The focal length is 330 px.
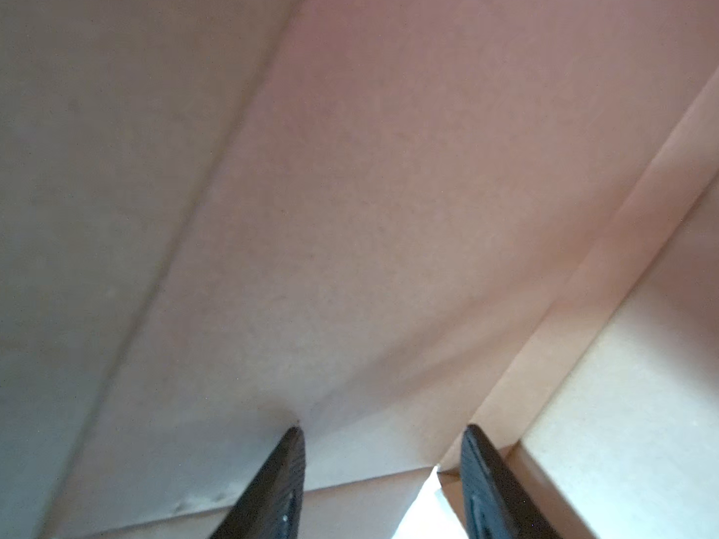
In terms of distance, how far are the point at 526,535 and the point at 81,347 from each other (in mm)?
88

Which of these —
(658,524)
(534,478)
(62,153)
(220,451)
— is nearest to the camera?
(62,153)

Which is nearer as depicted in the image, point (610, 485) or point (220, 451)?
point (220, 451)

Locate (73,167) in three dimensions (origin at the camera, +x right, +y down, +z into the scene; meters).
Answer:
(-0.039, -0.013, 0.048)

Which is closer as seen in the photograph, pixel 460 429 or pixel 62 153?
pixel 62 153

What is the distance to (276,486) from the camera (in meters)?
0.076

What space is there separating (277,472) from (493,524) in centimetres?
4.7

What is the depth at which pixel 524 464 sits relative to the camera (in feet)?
0.613

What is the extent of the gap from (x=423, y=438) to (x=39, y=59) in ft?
0.484

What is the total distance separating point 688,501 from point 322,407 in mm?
164

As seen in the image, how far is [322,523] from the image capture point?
0.132m

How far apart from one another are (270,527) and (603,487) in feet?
0.554

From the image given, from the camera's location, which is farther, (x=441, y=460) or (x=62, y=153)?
(x=441, y=460)

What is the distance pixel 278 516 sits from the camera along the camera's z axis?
0.077 m

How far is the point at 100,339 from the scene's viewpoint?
2.58 inches

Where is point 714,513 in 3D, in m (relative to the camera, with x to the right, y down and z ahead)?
(0.145, 0.093, 0.130)

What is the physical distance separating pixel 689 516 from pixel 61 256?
0.225m

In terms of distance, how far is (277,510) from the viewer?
75 millimetres

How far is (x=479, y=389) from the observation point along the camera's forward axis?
13.8cm

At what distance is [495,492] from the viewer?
7.0 cm

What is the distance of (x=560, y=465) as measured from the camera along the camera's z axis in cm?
17.4

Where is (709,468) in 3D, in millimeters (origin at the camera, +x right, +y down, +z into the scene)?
(148, 78, 134)

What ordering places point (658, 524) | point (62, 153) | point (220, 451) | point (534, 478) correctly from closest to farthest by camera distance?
point (62, 153) → point (220, 451) → point (658, 524) → point (534, 478)
